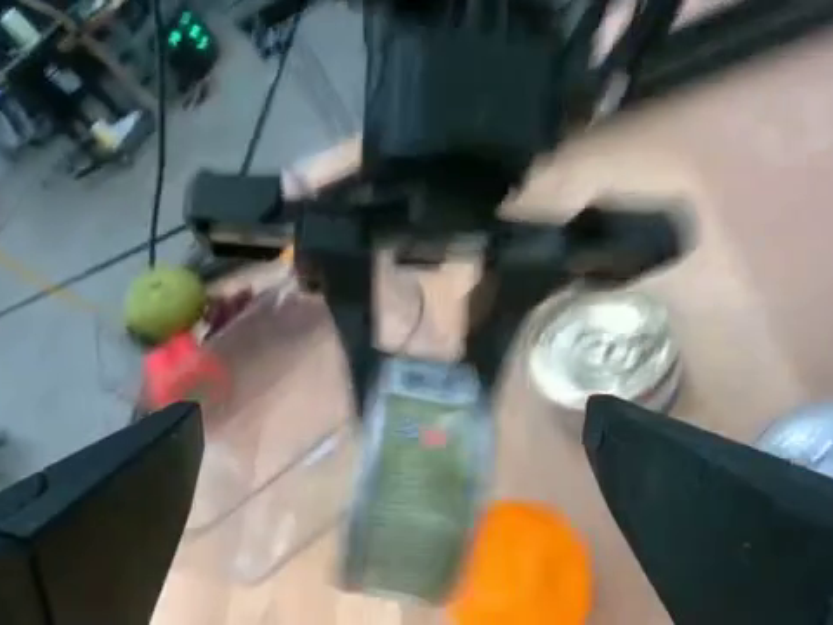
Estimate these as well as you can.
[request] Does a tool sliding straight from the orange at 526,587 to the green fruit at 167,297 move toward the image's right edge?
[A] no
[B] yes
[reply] A
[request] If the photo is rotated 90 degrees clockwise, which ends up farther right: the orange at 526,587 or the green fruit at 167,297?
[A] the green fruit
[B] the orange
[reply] A
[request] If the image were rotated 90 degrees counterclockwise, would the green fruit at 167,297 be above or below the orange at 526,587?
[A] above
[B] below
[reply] B
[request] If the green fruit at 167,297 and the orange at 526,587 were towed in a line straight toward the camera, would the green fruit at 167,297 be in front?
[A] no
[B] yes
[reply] A
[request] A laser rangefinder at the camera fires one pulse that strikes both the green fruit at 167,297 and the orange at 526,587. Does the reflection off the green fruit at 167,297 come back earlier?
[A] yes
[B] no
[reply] B
